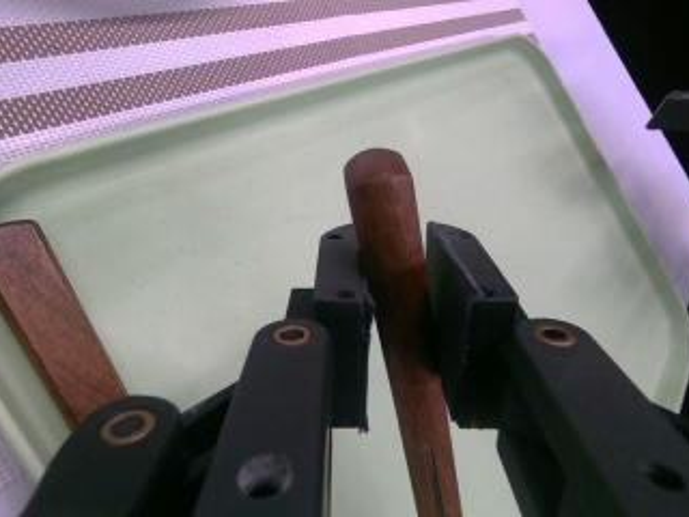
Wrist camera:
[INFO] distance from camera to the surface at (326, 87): 8 inches
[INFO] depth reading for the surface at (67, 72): 6 inches
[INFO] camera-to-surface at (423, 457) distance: 4 inches
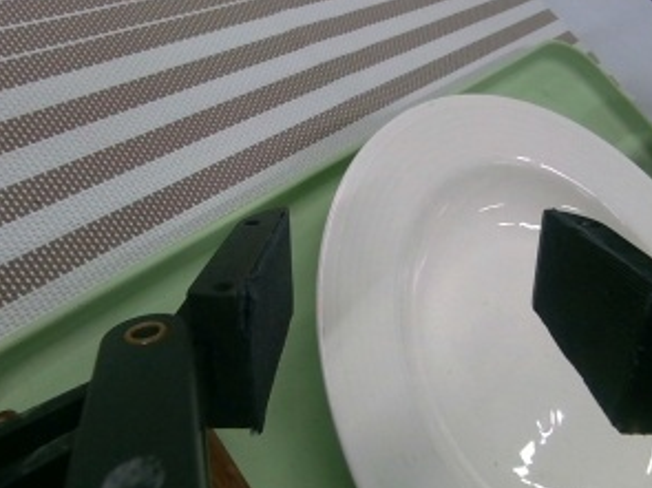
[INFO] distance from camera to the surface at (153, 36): 8 inches
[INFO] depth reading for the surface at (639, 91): 13 inches
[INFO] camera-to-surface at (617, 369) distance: 3 inches
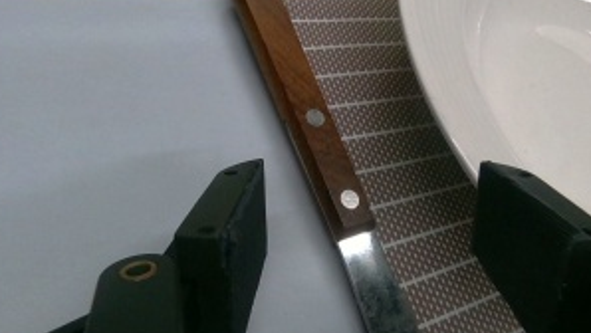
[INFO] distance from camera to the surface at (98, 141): 5 inches
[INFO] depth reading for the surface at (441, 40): 5 inches
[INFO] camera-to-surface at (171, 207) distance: 5 inches
